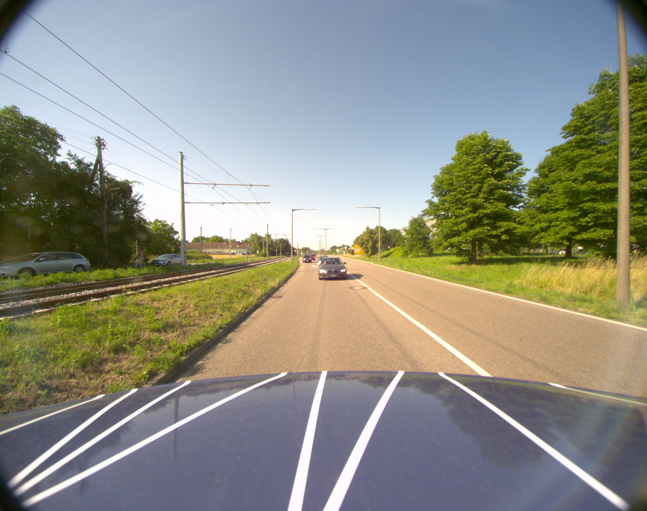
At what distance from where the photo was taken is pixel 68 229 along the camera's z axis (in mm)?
18074

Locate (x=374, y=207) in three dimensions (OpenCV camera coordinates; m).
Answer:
(7.85, -7.92, 35.61)

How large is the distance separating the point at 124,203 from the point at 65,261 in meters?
9.18

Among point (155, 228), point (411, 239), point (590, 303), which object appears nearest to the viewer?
point (590, 303)

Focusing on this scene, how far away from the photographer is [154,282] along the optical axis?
11979 mm

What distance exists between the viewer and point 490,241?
653 inches

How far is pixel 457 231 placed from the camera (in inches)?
694

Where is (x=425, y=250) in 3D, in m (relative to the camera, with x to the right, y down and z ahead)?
(21.76, -1.56, 49.16)

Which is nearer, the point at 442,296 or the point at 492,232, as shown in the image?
the point at 442,296

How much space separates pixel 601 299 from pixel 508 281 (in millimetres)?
4315

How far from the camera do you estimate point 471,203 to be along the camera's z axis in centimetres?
1648

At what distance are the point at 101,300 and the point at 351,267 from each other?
77.3 ft

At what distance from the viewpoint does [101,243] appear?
20.0 metres

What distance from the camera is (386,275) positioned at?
17.3 meters

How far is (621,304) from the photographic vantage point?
5496 mm

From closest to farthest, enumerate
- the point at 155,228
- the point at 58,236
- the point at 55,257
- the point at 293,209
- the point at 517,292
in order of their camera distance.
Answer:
1. the point at 517,292
2. the point at 55,257
3. the point at 58,236
4. the point at 293,209
5. the point at 155,228

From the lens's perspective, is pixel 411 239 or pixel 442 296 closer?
pixel 442 296

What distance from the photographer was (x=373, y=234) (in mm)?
68214

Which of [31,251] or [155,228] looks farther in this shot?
[155,228]

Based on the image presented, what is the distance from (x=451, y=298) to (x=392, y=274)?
952cm

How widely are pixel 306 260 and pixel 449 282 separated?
113ft

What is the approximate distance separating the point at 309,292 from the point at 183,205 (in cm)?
1627

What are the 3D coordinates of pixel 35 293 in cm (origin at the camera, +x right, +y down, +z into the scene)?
(-1101, 134, 865)
